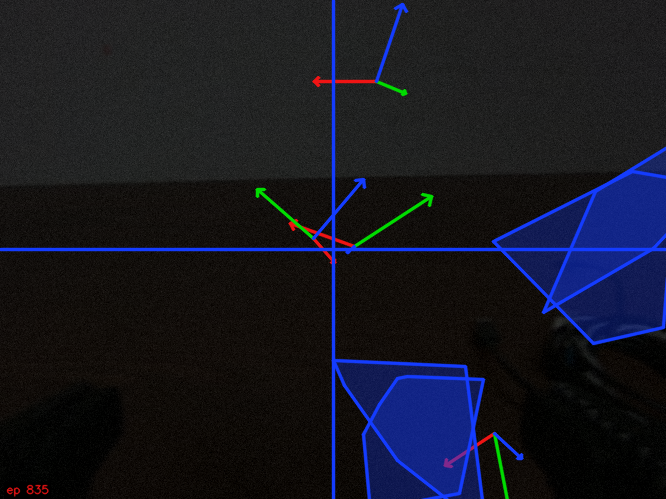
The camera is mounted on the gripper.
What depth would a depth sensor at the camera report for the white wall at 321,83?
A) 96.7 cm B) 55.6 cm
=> B
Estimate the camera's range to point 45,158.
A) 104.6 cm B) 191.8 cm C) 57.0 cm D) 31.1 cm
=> C
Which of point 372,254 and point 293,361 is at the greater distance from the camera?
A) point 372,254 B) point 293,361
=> A
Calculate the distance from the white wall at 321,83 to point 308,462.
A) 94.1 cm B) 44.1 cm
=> B
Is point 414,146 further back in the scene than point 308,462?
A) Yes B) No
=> A
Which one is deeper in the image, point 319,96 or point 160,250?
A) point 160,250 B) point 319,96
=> B
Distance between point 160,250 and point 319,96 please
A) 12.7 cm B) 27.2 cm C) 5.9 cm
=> B
